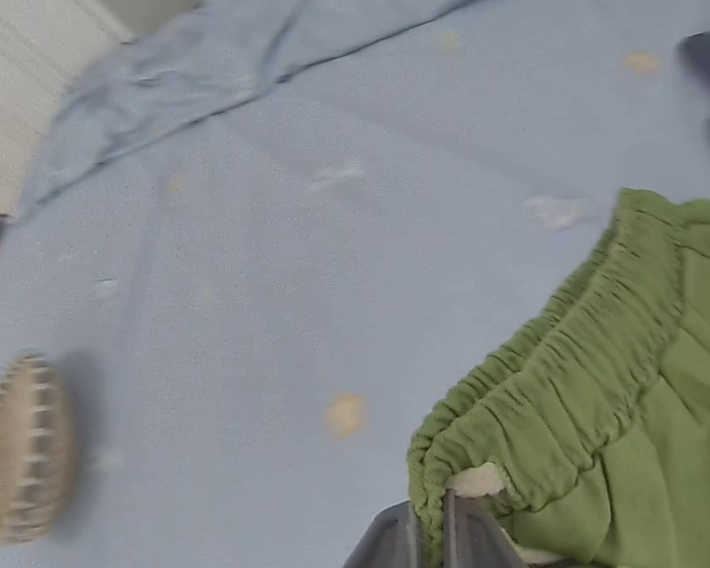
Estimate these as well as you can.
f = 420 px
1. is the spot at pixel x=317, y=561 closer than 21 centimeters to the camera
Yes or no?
No.
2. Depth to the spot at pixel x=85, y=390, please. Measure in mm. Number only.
517
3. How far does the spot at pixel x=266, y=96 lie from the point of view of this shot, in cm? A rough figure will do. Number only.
57
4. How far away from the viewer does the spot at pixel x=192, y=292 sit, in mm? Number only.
475
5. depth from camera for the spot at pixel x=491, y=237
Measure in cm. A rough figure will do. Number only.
32
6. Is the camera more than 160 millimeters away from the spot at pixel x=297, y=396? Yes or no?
Yes.
